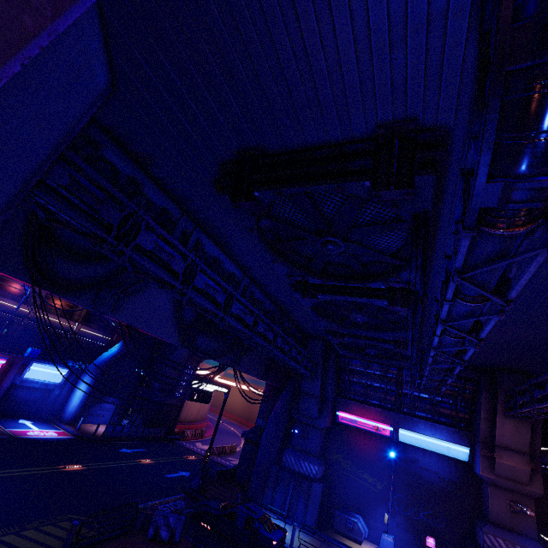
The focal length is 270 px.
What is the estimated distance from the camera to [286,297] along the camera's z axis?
16250 millimetres

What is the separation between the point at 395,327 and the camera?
42.3 feet

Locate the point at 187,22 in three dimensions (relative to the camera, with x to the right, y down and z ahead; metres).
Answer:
(-1.55, -4.49, 4.89)

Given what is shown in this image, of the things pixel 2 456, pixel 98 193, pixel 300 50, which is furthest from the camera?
pixel 2 456

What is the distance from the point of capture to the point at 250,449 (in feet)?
80.3

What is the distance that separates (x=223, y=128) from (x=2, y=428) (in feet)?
93.6

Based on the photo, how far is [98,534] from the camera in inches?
448

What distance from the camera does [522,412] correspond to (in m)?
14.7

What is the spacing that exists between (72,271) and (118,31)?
289 inches

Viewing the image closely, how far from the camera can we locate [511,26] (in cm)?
264

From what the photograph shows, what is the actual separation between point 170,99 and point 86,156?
422 centimetres

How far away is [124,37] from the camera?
541 cm

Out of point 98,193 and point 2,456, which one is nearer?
point 98,193

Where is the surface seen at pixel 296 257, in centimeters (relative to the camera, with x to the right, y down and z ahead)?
(83, -61, 1002)

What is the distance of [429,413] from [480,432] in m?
3.88

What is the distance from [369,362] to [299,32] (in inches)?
896

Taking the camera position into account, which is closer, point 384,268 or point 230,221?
point 384,268

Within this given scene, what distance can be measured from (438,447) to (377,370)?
6.71 metres

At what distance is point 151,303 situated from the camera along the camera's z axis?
12.4 meters

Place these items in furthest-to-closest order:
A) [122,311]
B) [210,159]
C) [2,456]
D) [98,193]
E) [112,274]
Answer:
[2,456] > [122,311] > [112,274] > [210,159] > [98,193]

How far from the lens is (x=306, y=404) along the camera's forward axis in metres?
22.2

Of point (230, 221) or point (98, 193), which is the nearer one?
point (98, 193)

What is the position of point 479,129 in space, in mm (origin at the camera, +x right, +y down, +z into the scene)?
(2878, -2025, 3846)
